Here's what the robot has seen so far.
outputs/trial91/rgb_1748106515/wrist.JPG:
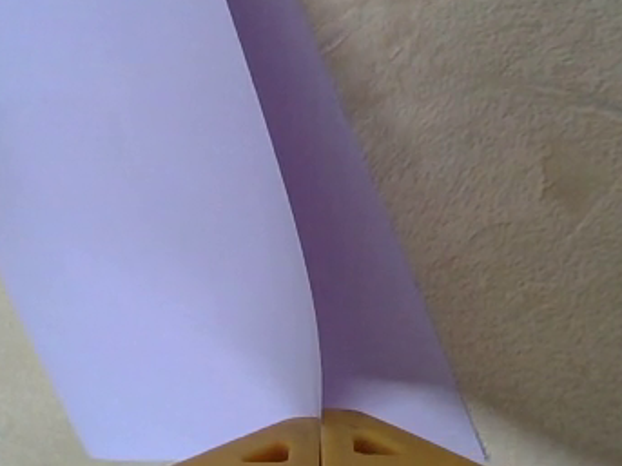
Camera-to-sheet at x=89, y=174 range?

0.127 m

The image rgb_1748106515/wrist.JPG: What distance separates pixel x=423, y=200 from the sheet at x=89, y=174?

0.066 m

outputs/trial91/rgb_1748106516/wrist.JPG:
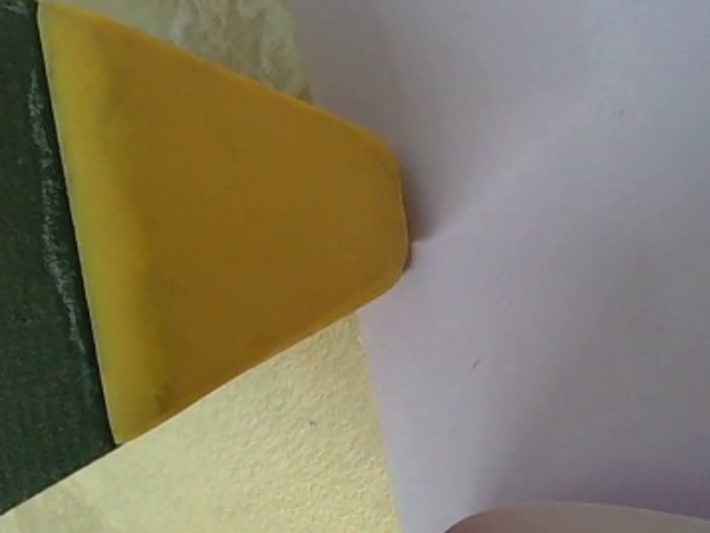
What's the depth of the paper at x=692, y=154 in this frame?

0.067 m

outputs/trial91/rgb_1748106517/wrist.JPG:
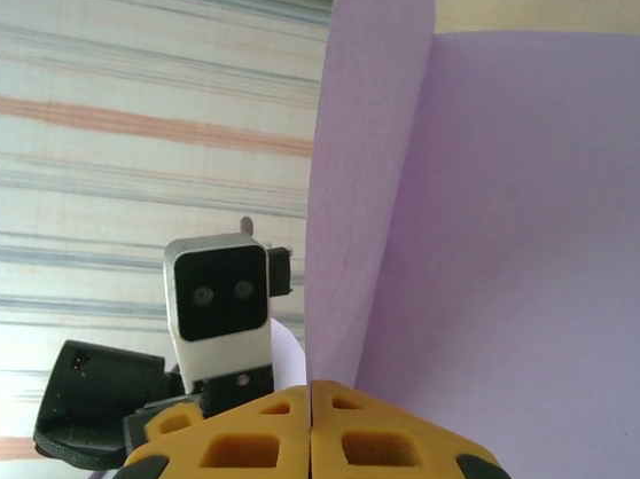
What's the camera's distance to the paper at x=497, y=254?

0.207 m

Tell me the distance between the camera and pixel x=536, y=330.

0.197 m

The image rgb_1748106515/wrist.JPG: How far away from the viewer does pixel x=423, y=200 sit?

0.089 m

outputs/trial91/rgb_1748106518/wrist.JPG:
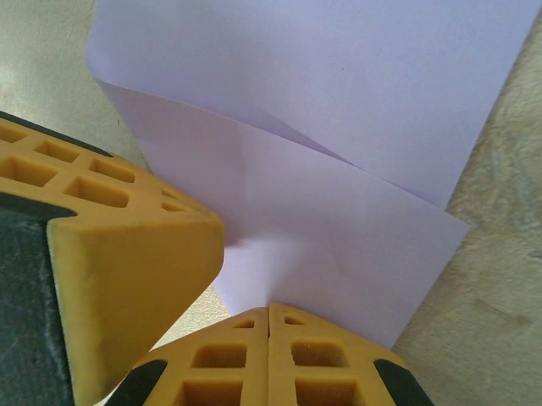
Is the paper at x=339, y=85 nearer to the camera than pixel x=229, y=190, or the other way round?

The paper at x=339, y=85

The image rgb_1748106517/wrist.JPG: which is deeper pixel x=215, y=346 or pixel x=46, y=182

Pixel x=46, y=182

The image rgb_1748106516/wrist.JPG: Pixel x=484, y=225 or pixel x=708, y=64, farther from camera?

Pixel x=484, y=225

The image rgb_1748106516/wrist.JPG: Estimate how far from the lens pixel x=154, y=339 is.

0.066 m

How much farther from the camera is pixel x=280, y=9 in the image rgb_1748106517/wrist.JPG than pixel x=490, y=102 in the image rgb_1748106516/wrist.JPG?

0.662 m

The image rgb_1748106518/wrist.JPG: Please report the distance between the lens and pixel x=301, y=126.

0.072 m

